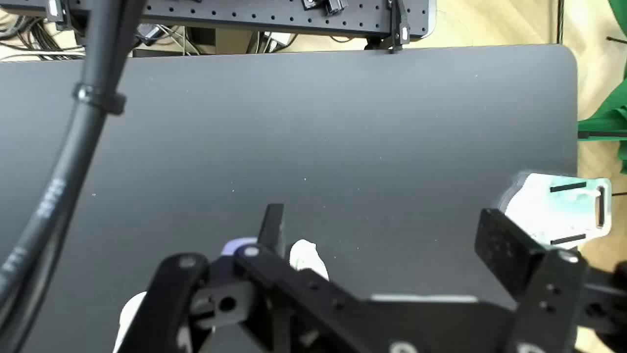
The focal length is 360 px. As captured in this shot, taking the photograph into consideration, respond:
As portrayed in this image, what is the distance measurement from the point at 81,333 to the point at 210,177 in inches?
11.87

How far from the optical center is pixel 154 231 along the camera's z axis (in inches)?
21.91

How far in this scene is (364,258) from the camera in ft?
2.161

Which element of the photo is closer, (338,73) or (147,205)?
(147,205)

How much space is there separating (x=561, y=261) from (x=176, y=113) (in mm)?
538

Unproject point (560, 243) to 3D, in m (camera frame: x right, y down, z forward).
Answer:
(0.517, 0.137, 0.759)

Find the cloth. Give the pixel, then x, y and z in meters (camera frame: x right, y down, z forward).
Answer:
(306,258), at (-0.015, 0.134, 0.604)

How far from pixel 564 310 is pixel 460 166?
65.3 cm

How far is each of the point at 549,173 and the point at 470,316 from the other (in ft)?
2.646

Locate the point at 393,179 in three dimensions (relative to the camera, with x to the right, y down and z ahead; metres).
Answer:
(0.142, 0.002, 0.659)

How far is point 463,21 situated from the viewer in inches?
61.34

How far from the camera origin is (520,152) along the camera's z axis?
0.732m

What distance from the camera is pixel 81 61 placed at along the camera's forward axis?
1.660 ft

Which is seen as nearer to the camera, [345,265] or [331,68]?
[331,68]

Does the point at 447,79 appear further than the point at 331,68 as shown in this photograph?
Yes

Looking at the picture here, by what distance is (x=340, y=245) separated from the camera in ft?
2.112

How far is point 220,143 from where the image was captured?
0.570 meters

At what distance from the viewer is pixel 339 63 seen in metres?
0.610
